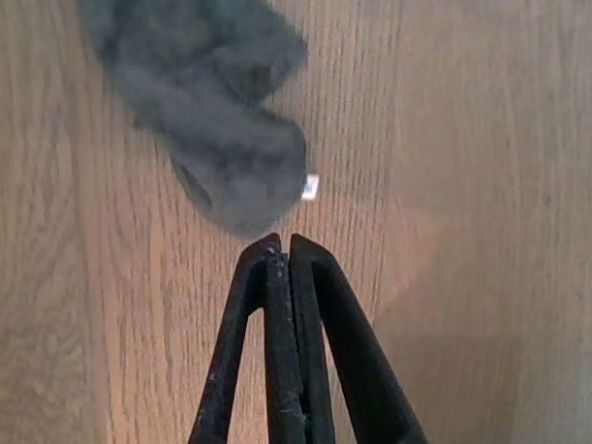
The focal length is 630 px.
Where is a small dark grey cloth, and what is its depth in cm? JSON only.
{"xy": [198, 49], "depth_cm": 45.6}
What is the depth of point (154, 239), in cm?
51.7
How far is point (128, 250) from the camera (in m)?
0.52
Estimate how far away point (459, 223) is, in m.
0.51
